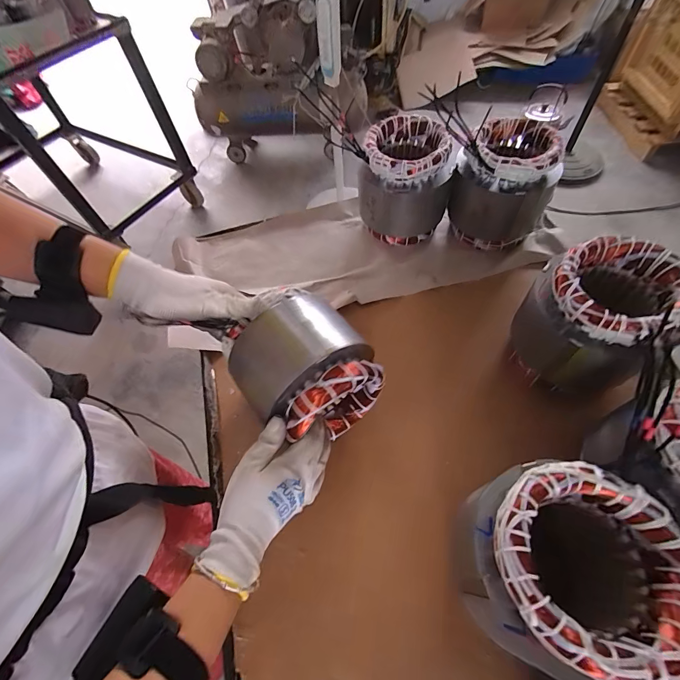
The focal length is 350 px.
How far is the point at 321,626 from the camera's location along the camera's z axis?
0.366 metres

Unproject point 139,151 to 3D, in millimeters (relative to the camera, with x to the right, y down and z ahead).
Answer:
(-1203, -1133, 2134)

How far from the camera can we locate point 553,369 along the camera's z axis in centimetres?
43.4

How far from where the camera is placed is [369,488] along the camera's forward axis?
1.464 ft

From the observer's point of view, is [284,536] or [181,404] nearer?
[284,536]

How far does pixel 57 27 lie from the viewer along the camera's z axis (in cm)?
121.6

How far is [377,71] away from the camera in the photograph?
2.268 meters

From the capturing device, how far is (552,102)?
7.098 feet

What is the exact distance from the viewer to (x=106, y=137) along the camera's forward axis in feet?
7.208

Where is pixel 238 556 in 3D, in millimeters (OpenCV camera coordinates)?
(-86, 183, 300)

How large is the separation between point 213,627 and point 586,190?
2.545 meters

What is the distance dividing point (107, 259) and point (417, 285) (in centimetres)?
42.8

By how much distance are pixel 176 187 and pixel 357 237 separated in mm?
1697

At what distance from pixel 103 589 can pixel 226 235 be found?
0.557 metres

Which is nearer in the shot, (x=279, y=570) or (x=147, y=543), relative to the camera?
(x=147, y=543)

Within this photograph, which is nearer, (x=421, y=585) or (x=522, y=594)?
(x=522, y=594)

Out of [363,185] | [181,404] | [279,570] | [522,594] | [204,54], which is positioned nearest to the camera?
[522,594]

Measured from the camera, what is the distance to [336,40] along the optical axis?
1.344 meters

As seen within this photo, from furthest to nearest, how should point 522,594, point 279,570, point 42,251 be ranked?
point 279,570 > point 42,251 > point 522,594

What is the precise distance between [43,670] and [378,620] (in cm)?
28.9

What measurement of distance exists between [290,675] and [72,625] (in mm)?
199

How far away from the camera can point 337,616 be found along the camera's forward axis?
37.3 centimetres

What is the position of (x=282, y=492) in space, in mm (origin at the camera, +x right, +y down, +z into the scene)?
(-54, 145, 339)
